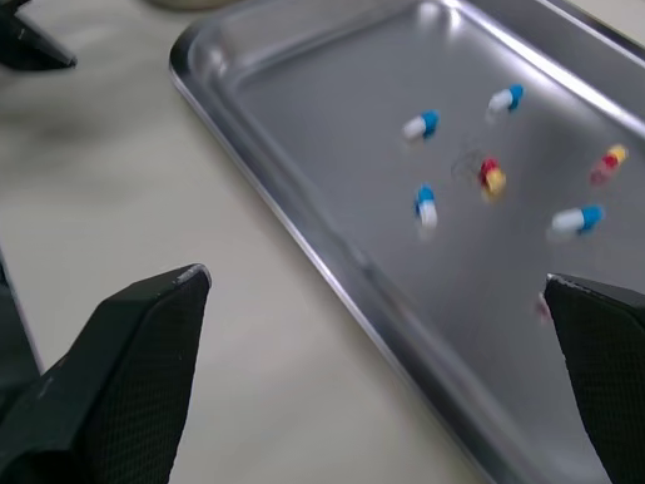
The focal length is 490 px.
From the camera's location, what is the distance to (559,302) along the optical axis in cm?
9.6

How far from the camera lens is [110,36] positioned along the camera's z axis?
299 millimetres

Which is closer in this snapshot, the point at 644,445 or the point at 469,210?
the point at 644,445

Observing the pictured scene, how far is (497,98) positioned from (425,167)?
0.062 m

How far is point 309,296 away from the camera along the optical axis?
0.653ft

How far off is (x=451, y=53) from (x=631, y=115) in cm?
10.3

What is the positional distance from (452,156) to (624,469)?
7.23 inches

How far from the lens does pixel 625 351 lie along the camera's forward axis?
0.073 meters

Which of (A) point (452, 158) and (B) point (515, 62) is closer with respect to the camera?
(A) point (452, 158)

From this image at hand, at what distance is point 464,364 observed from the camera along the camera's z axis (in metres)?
0.178

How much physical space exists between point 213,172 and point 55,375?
0.183 metres

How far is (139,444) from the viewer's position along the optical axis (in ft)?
0.220

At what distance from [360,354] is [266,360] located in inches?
1.40

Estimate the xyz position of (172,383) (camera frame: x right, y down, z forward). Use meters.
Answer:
(-0.024, 0.023, 0.080)

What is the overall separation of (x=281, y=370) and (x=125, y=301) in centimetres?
11.4

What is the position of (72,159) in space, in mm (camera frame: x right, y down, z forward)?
(-124, -40, 245)

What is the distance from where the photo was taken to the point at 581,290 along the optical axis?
8.7 cm

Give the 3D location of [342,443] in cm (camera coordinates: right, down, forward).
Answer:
(0.7, 7.0, 16.6)

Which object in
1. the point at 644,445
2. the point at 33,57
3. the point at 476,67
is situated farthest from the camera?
the point at 476,67

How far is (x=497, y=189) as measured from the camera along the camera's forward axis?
0.223 metres

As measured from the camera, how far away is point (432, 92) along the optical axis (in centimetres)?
26.4

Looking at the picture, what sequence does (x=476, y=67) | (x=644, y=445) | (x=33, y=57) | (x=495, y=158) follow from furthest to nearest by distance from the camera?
(x=476, y=67) > (x=495, y=158) > (x=33, y=57) > (x=644, y=445)

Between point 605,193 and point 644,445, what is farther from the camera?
point 605,193
